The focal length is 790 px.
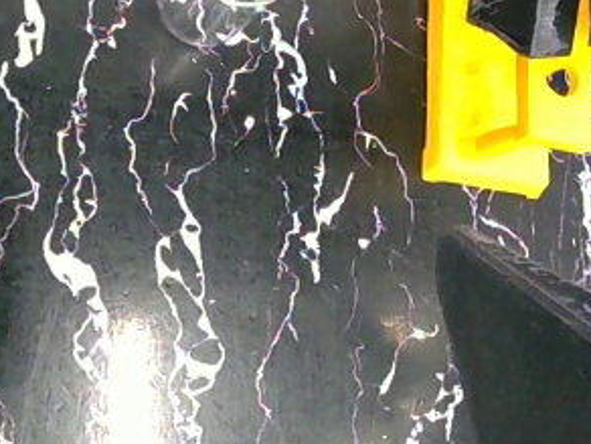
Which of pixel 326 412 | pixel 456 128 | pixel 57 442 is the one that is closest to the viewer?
pixel 57 442

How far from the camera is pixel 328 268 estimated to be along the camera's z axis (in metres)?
0.430

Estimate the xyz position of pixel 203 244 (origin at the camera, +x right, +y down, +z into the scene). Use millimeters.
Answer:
(-47, 11, 404)

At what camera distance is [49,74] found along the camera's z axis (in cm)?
38.1

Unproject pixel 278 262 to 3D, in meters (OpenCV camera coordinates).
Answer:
(-0.010, 0.020, 0.419)

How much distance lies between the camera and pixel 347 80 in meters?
0.449

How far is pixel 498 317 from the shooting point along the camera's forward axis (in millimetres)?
124

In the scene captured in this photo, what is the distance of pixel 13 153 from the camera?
37.0 centimetres

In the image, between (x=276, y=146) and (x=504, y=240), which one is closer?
(x=276, y=146)

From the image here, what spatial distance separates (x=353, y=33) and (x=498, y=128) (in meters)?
0.100

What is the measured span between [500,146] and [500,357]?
0.309 metres

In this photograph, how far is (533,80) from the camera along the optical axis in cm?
38.5

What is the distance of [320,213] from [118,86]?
0.128 meters

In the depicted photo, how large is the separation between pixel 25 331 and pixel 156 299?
65mm

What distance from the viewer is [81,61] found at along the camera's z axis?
0.389 metres

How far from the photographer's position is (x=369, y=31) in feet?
1.507

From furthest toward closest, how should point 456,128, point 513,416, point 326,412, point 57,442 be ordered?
point 456,128 → point 326,412 → point 57,442 → point 513,416

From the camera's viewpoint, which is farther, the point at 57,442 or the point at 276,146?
the point at 276,146

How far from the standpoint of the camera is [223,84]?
1.373 ft

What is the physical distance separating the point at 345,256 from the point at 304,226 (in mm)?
28

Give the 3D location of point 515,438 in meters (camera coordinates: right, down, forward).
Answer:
(0.031, 0.031, 0.120)

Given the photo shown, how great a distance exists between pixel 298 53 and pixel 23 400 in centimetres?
23.0

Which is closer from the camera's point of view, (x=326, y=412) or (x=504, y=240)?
(x=326, y=412)
